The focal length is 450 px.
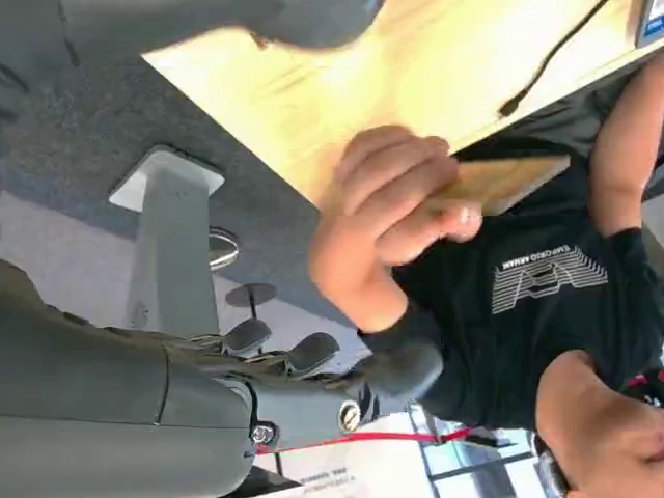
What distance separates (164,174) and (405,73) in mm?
1215

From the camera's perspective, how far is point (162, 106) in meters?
1.312

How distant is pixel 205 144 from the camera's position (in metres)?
1.501

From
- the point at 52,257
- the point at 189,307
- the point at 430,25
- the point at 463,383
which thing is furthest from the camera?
the point at 52,257

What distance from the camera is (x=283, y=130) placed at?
0.450 m

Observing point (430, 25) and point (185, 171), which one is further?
point (185, 171)

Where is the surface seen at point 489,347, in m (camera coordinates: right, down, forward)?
(0.252, 0.159, 0.744)

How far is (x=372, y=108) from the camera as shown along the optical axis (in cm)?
46.1

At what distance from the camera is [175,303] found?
50.65 inches

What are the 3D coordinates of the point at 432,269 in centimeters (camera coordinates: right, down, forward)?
(17.2, 3.5, 79.7)

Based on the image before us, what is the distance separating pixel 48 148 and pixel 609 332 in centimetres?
152.1

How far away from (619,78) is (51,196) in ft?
5.365

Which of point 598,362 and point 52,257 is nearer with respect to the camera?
point 598,362

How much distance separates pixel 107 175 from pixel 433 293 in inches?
48.36

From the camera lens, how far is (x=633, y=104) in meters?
0.768

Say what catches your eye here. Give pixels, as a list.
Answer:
- tan card [498, 181]

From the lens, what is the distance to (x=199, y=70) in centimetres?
36.5

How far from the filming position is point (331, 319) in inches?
131.80
